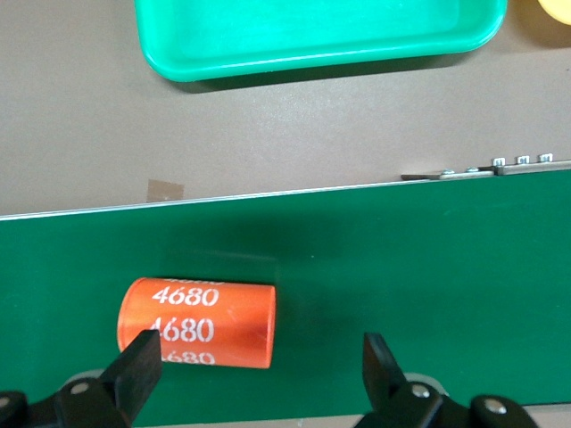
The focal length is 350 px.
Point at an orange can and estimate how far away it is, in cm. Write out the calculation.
Pixel: (211, 323)
Opposite edges: (119, 317), (274, 327)
Size in the image = sqrt((274 - 119)**2 + (327 - 317)**2) = 155 px
Actual size ~ 8.5 cm
Distance = focal length * actual size / size in the image = 350 * 8.5 / 155 = 19.2 cm
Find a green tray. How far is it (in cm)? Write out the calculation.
Pixel: (193, 39)
Opposite edges: (140, 40), (487, 40)
Size in the image = 487 - 140 = 347 px
Actual size ~ 23.9 cm
Distance = focal length * actual size / size in the image = 350 * 23.9 / 347 = 24.1 cm
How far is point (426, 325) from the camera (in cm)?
21.4
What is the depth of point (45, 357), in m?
0.224
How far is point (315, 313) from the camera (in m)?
0.215
